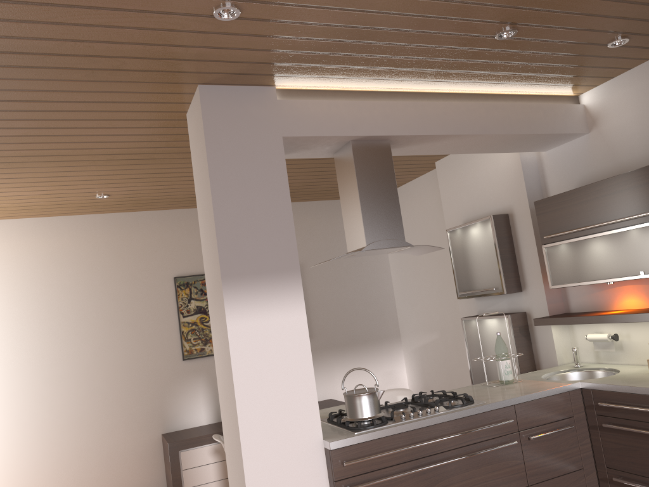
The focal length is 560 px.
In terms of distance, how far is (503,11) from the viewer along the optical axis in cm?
246

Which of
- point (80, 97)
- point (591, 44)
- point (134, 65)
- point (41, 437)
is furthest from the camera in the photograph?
point (41, 437)

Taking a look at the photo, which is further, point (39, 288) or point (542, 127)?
point (39, 288)

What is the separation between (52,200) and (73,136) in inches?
62.0

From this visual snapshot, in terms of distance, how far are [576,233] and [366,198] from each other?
1408 mm

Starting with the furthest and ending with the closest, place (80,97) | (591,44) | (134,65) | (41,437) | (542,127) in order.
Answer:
(41,437) → (542,127) → (591,44) → (80,97) → (134,65)

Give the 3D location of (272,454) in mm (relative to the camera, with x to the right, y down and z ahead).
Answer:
(-244, 984, 2617)

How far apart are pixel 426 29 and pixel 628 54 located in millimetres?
1413

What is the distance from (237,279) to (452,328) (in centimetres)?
318

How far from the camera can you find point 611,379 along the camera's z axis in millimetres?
3210

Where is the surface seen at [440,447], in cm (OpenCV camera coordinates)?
(59, 104, 286)

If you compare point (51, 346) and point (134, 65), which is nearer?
point (134, 65)

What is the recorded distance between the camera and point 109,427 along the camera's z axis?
5.03 meters

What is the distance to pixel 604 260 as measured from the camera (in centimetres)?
334

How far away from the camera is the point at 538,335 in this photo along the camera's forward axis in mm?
4103

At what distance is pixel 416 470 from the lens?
2755 millimetres

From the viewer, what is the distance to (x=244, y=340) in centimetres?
266

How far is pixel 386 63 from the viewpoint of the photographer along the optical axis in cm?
283

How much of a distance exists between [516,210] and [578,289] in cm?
72

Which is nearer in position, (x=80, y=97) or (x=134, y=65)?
(x=134, y=65)

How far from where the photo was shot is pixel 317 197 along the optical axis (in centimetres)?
596

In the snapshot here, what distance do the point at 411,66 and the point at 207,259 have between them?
4.77ft

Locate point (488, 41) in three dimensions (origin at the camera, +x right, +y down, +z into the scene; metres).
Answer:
(0.80, -0.99, 2.74)
